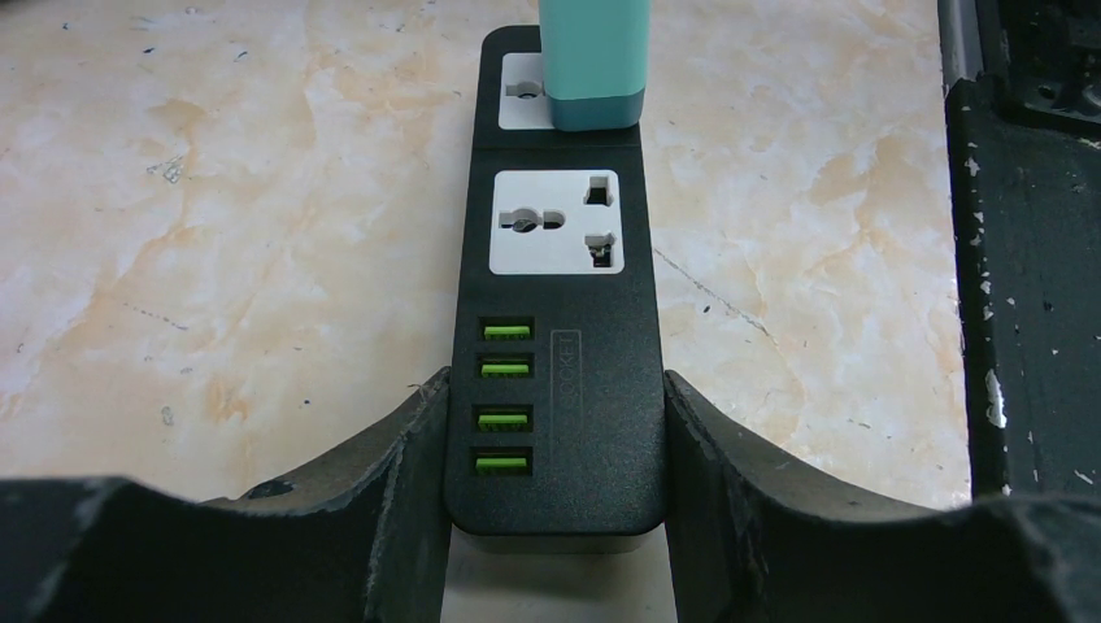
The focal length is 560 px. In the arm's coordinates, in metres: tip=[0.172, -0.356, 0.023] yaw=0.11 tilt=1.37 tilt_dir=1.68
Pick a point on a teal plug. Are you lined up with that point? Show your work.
Teal plug: at (593, 31)
Going straight down, the gripper lands at: (559, 384)
Error right in the picture ≈ 0.007 m
Error up in the picture ≈ 0.071 m
Picture right, in the arm's axes = (cos(yaw), sin(yaw)) = (cos(0.11), sin(0.11)) = (0.994, 0.110)
Picture up, in the arm's axes = (-sin(yaw), cos(yaw)) = (-0.110, 0.994)
Move = error right × picture right + error up × picture up = 0.007 × (0.994, 0.110) + 0.071 × (-0.110, 0.994) = (-0.001, 0.071) m
Goal = tip + move = (0.172, -0.356) + (-0.001, 0.071) = (0.171, -0.285) m
Distance to move = √((-0.001)² + 0.071²) = 0.071 m
Lined up (within 0.02 m)? 0.071 ≥ 0.02, so no
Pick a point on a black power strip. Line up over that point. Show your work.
Black power strip: at (556, 418)
Going straight down, the gripper lands at: (559, 384)
Error right in the picture ≈ -0.001 m
Error up in the picture ≈ -0.017 m
Picture right, in the arm's axes = (cos(yaw), sin(yaw)) = (cos(0.11), sin(0.11)) = (0.994, 0.110)
Picture up, in the arm's axes = (-sin(yaw), cos(yaw)) = (-0.110, 0.994)
Move = error right × picture right + error up × picture up = -0.001 × (0.994, 0.110) + (-0.017) × (-0.110, 0.994) = (0.001, -0.017) m
Goal = tip + move = (0.172, -0.356) + (0.001, -0.017) = (0.173, -0.373) m
Distance to move = √(0.001² + (-0.017)²) = 0.017 m
Lined up already (within 0.02 m)? 0.017 < 0.02, so yes
